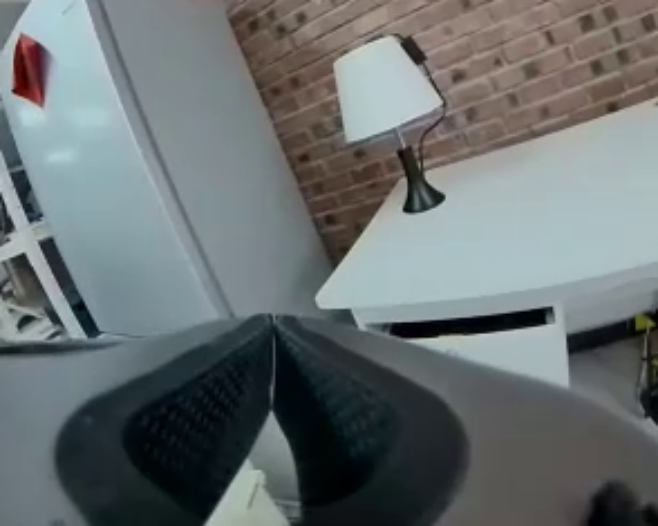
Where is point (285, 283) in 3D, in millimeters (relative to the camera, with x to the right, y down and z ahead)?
(-114, 55, 917)

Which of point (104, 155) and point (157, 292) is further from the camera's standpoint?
point (157, 292)

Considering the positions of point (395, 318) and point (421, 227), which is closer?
point (395, 318)

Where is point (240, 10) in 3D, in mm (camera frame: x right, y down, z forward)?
(-278, -827, 884)

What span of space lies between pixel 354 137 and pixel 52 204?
0.79 m

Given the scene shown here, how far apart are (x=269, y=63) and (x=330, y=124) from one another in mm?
290

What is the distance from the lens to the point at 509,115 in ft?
2.76

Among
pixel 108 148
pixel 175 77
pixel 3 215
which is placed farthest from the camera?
pixel 3 215

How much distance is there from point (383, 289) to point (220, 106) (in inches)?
23.86

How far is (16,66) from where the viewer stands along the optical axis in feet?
1.61

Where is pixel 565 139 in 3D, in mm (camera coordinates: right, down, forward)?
(593, -261, 735)

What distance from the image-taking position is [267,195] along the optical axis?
2.971 feet

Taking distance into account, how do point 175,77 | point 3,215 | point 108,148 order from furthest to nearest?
point 3,215
point 175,77
point 108,148

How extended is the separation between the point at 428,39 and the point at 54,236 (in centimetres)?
120.1

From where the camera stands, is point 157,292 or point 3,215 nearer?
point 157,292

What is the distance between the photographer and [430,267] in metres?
0.55

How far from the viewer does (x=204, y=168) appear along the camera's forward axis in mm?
687

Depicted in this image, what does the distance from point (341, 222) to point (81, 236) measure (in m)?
0.80

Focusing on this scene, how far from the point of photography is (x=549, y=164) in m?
0.67

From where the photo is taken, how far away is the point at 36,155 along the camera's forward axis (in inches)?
25.59

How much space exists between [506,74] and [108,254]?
3.674 ft

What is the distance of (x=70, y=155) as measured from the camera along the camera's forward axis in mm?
596

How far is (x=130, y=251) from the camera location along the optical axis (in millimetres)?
664
